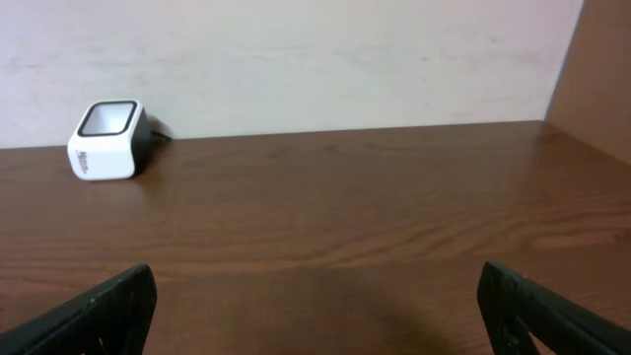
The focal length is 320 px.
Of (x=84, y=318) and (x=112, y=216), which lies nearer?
(x=84, y=318)

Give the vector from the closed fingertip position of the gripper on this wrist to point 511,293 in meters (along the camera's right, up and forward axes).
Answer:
(0.050, 0.006, -0.016)

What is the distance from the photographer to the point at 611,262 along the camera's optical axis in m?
0.318

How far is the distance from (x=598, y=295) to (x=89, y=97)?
0.733 m

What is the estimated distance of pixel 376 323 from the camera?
0.868 ft

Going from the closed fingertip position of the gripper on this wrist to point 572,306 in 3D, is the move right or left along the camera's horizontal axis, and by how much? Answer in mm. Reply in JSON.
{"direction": "right", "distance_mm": 54}

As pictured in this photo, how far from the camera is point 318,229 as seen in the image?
36.9 centimetres

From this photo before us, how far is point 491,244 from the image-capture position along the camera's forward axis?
0.344 meters

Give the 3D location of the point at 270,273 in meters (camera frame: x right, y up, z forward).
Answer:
(-0.041, -0.095, 0.313)

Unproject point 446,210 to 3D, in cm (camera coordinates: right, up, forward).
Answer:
(16.6, -4.3, 39.6)

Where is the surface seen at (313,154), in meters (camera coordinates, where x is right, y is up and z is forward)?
(0.001, 0.036, 0.535)

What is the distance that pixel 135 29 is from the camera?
500 millimetres

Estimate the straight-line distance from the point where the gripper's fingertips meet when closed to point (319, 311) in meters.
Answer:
0.199

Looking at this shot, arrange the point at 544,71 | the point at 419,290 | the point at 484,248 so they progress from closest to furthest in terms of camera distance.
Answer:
1. the point at 419,290
2. the point at 484,248
3. the point at 544,71

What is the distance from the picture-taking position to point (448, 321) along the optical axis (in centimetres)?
26.4

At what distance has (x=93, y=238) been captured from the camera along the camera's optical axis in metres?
0.362

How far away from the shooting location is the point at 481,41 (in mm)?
562

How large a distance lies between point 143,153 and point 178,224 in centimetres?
19.5

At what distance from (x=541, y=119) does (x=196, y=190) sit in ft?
2.221

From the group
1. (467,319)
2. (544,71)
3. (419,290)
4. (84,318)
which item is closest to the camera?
(84,318)

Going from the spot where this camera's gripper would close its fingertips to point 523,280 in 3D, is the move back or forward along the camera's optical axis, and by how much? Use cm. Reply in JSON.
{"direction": "back", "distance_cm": 1.8}

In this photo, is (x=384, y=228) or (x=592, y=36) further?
(x=592, y=36)

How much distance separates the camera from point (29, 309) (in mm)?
283

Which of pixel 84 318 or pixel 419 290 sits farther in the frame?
pixel 419 290

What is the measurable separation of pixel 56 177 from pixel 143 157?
127mm

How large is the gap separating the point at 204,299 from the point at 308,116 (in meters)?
0.393

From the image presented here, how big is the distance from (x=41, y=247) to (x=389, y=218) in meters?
0.396
